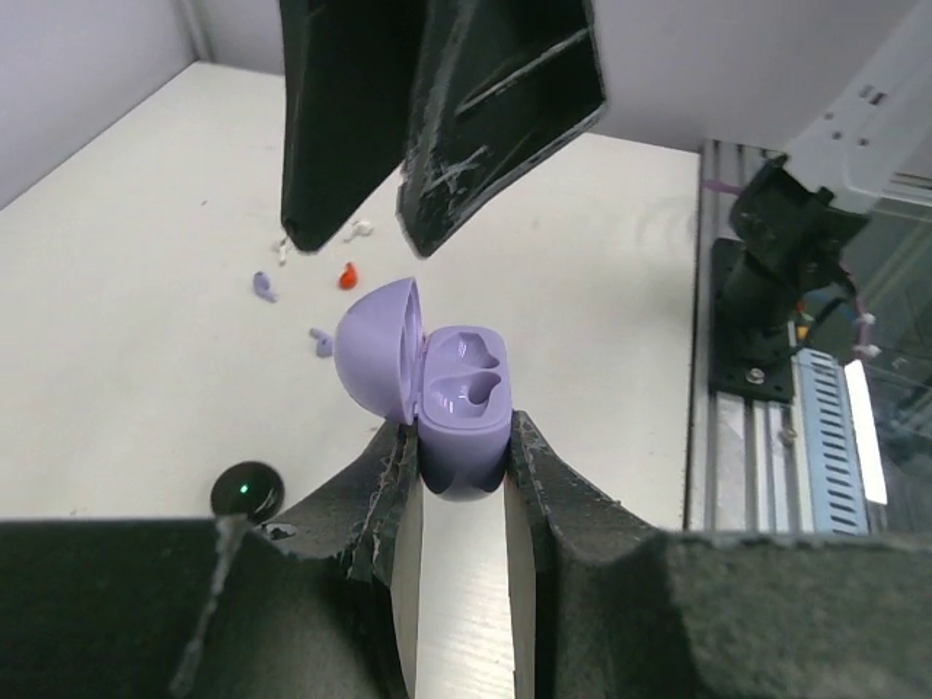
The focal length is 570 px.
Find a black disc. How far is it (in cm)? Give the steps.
Position in the image: (251, 487)
Opposite edges: (214, 483), (283, 498)
Size in the image = √((283 - 214)² + (498 - 483)²) = 71 px
Actual size ≈ 4.8 cm
Distance from the camera = focal length × actual size / size in the image = 570 × 4.8 / 71 = 38.5 cm
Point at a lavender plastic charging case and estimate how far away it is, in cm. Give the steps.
Position in the image: (444, 379)
Opposite edges: (366, 296), (502, 456)
Size in the image = √((502 - 366)² + (456 - 296)²) = 210 px
Actual size ≈ 4.5 cm
Distance from the camera = focal length × actual size / size in the image = 570 × 4.5 / 210 = 12.2 cm
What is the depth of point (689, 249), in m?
0.589
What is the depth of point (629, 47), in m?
0.679
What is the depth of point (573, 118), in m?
0.167
